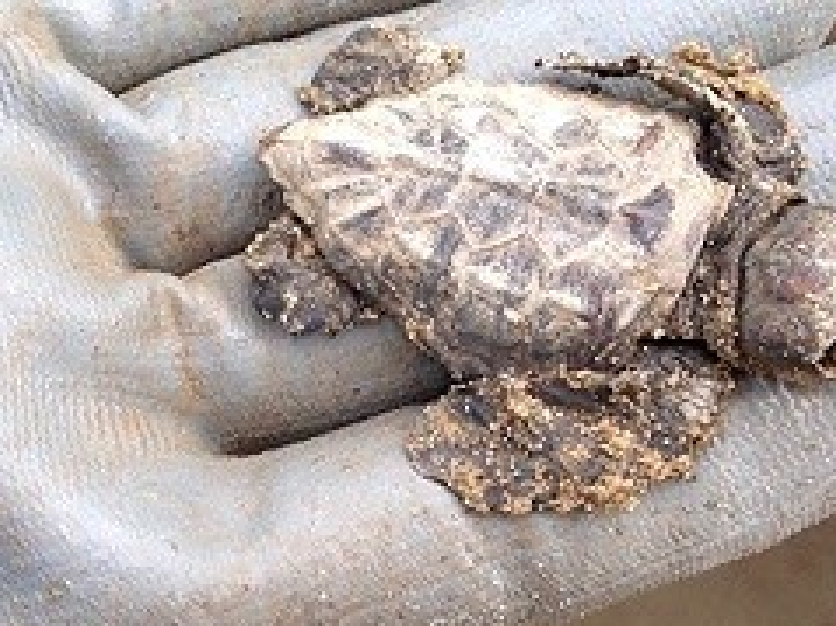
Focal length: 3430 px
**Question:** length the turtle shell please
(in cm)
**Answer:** 4.6

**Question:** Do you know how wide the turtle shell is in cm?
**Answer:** 3.1

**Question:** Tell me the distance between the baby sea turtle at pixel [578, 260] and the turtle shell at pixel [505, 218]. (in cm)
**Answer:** 1.0

